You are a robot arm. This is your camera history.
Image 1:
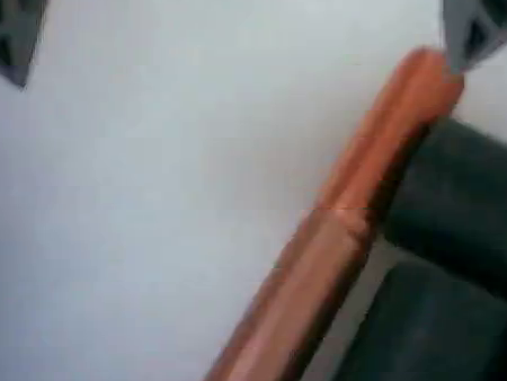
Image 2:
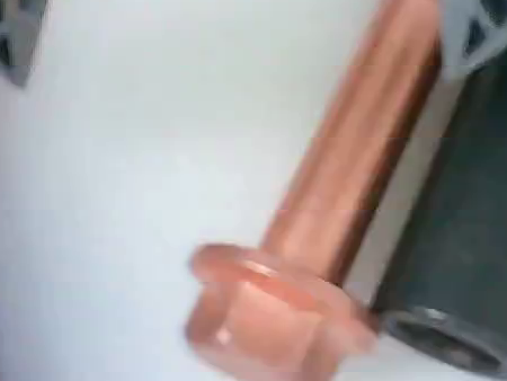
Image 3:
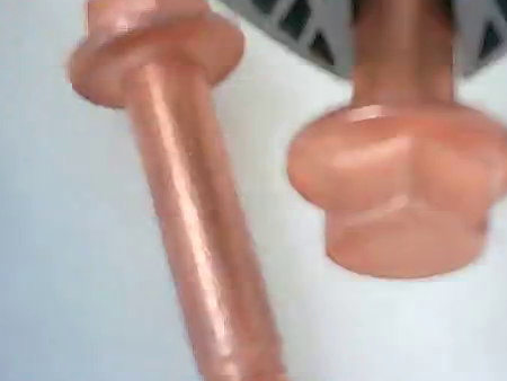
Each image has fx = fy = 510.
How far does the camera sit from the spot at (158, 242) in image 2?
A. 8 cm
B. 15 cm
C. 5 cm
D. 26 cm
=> B
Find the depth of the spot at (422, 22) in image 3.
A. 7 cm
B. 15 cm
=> A
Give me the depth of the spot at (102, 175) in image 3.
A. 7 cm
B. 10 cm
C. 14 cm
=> C
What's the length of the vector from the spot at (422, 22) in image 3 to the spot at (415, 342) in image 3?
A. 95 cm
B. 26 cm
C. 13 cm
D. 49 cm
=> C
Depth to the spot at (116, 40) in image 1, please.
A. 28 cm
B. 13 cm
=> B
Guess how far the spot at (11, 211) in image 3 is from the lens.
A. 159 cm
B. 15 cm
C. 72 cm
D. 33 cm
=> B
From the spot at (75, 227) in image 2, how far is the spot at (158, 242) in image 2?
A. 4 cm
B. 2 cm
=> B
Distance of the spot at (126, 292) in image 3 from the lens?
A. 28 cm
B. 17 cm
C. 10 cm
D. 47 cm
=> B
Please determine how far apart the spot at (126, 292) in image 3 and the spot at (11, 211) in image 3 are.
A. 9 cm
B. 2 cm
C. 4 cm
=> C
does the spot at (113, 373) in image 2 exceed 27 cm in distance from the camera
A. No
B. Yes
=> A
